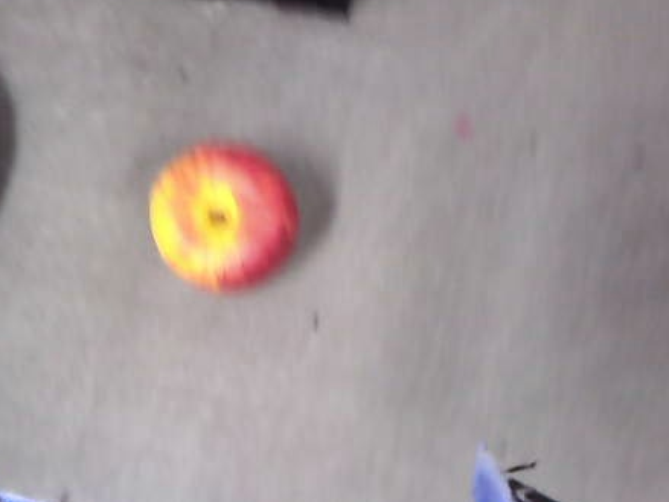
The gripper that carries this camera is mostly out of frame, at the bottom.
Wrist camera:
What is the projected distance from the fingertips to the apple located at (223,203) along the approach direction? 20.5 cm in the pointing direction.
